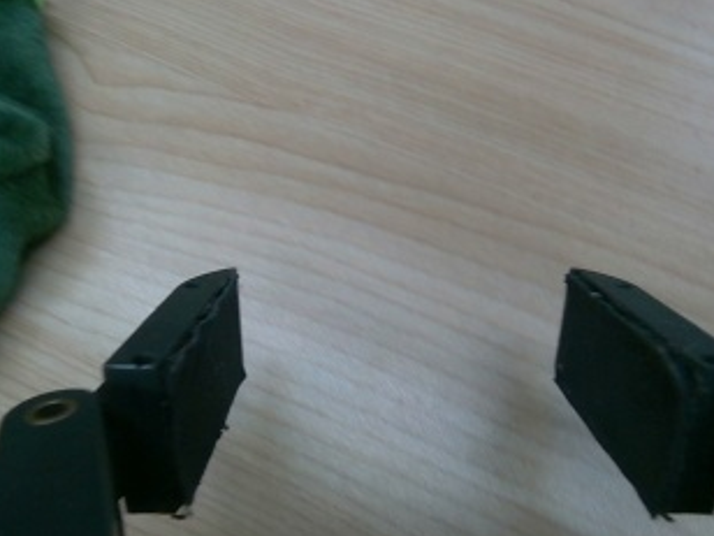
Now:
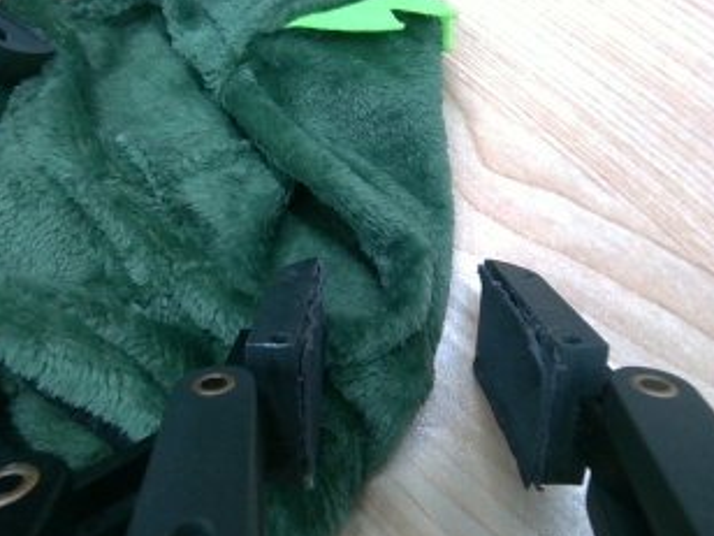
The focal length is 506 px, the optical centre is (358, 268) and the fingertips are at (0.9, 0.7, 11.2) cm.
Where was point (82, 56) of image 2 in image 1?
out of view
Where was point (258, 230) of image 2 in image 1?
out of view
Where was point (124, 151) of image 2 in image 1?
out of view
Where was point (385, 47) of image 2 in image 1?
out of view
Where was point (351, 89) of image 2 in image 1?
out of view
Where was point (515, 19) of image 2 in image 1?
out of view
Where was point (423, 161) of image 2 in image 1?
[28, 81]
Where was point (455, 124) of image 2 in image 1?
[69, 59]
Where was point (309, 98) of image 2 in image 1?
out of view
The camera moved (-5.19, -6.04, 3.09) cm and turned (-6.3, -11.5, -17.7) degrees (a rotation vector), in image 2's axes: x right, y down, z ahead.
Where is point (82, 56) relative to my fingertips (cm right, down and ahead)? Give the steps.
Same point in image 1: out of view, so can't triangulate
Depth by eye: about 12.6 cm
Right of the camera = (x - centre x) * depth / focal length = (82 - 358) * 12.6 / 506 = -6.9 cm
Down from the camera = (y - centre y) * depth / focal length = (56 - 268) * 12.6 / 506 = -5.3 cm
From the fingertips = (right, down, depth) - fingertips = (-6.9, -5.3, 12.6) - (0.9, 0.7, 11.2) = (-7.8, -6.0, 1.4) cm
Between the fingers? no
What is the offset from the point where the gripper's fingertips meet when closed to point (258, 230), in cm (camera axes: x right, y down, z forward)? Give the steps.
Same point in image 1: out of view, so can't triangulate
Depth by eye: about 10.1 cm
Right of the camera = (x - centre x) * depth / focal length = (258 - 358) * 10.1 / 506 = -2.0 cm
Down from the camera = (y - centre y) * depth / focal length = (230 - 268) * 10.1 / 506 = -0.8 cm
From the fingertips = (right, down, depth) - fingertips = (-2.0, -0.8, 10.1) - (0.9, 0.7, 11.2) = (-2.9, -1.5, -1.1) cm
Between the fingers? maybe
